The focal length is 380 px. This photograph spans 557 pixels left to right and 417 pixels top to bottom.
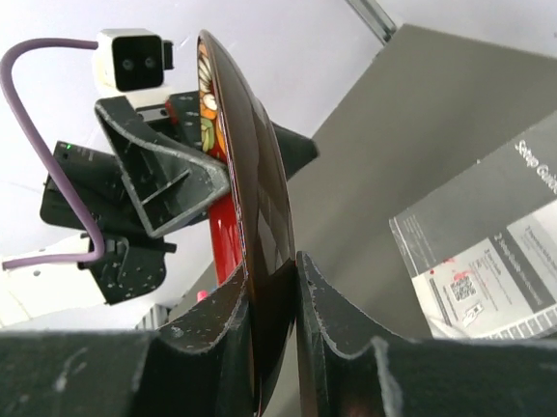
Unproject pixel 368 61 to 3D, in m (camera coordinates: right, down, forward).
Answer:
(0.168, -0.276, 0.701)

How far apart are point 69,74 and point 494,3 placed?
22.56 inches

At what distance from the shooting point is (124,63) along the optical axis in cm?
28.5

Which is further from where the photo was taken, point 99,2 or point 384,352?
point 99,2

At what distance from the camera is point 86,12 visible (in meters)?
0.534

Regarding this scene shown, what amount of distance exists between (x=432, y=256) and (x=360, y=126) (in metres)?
0.262

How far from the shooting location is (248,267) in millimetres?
111

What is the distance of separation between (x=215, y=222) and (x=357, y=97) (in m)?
0.474

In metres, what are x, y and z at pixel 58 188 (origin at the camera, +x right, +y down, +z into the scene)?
(-0.176, -0.016, 0.304)

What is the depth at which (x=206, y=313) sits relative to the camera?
87 millimetres

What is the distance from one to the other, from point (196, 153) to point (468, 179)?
0.314 metres

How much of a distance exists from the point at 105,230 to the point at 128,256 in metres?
0.032

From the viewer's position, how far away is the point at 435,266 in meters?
0.387

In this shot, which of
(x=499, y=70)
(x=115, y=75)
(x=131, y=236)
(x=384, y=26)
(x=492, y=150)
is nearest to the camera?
(x=115, y=75)

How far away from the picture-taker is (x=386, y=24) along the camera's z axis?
0.655 meters

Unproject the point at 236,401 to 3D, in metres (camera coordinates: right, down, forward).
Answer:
(-0.007, 0.033, 0.065)

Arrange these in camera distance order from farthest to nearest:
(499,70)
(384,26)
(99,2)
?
(384,26)
(99,2)
(499,70)

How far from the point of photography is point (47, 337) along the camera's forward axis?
1.36 inches

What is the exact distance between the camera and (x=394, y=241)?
17.66 inches

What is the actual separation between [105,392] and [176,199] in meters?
0.217

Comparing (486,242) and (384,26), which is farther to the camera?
(384,26)

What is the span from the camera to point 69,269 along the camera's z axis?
34.9 centimetres

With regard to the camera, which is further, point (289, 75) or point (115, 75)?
point (289, 75)
